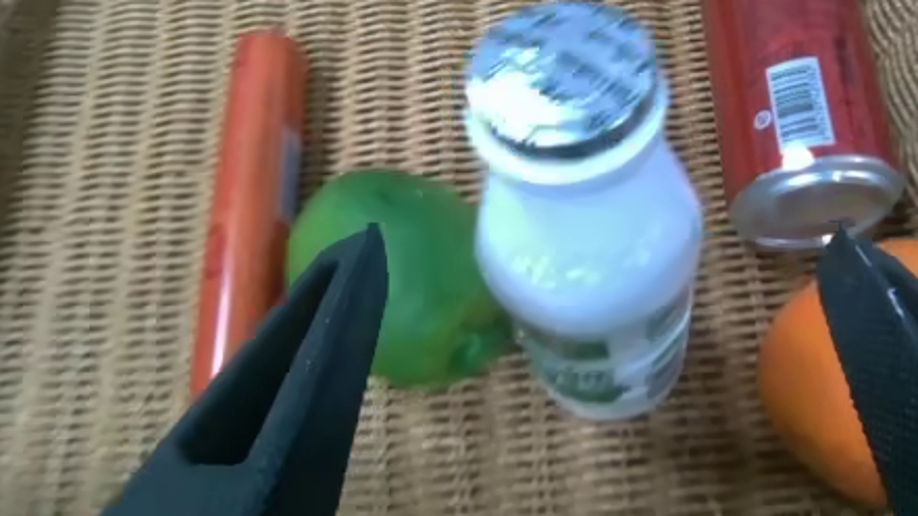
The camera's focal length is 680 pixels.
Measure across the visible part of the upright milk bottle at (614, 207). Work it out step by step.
Real size: about 4.9 cm
Edge pixels: (477, 219), (699, 201)
Apparent size = sqrt((699 - 477)^2 + (219 - 201)^2) = 223 px
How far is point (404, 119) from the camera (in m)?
0.291
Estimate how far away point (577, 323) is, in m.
0.147
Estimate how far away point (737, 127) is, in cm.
23.5
